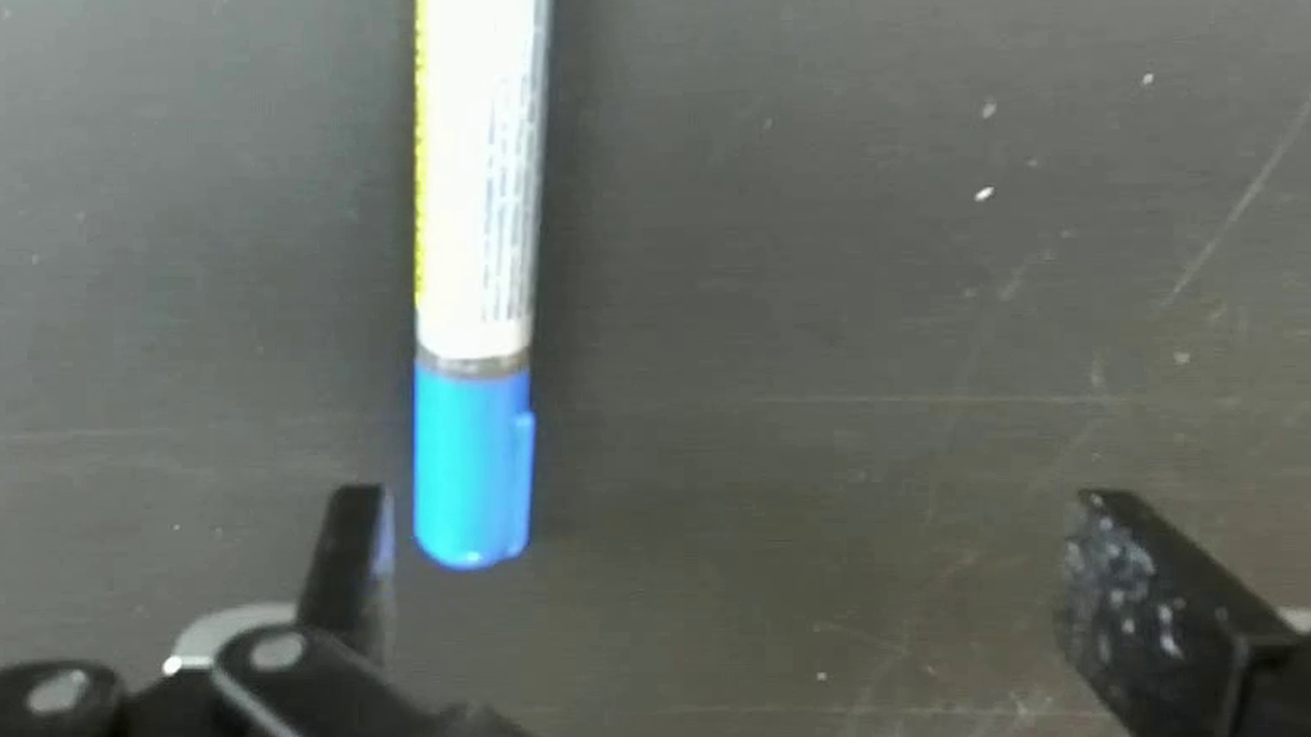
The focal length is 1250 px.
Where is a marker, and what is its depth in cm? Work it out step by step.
Position in the image: (481, 116)
Opposite edges: (415, 173), (542, 173)
Size in the image = 542 - 415 = 127 px
True size ≈ 1.9 cm
Depth = focal length × true size / size in the image = 1250 × 1.9 / 127 = 18.7 cm
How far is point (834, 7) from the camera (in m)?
0.184
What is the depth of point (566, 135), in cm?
19.1
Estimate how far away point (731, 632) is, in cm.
23.3
